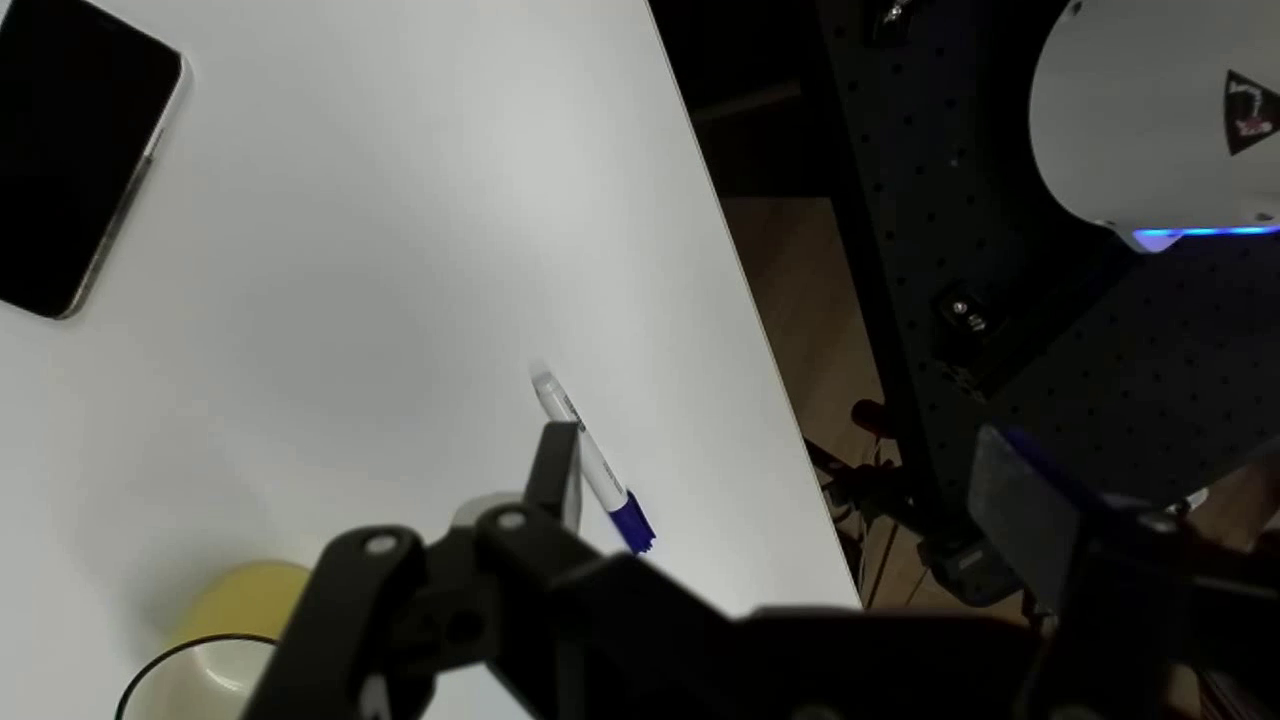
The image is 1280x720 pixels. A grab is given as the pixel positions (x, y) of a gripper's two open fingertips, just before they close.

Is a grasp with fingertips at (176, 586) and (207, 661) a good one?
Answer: Yes

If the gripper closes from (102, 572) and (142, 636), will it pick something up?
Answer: No

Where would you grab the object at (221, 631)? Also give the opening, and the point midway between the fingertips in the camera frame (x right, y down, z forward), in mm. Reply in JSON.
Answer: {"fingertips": [[200, 572], [240, 650]], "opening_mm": 47, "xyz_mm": [-210, 124, 366]}

